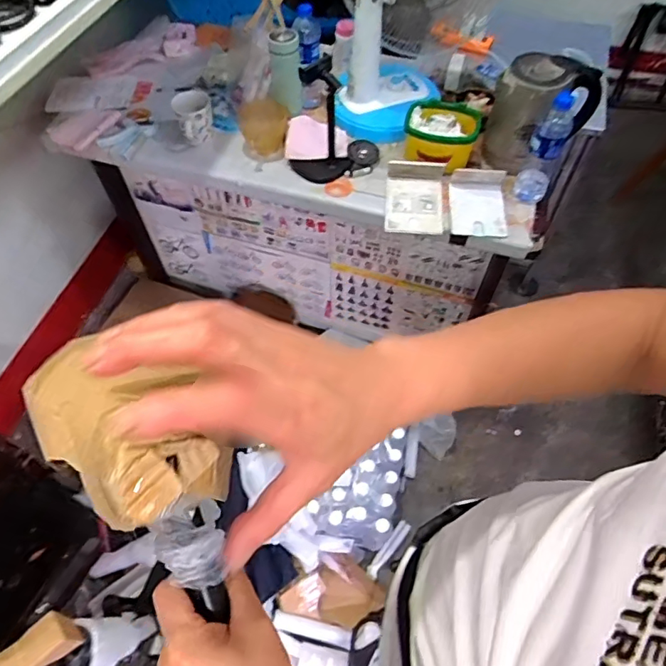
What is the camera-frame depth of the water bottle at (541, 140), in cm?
99.7
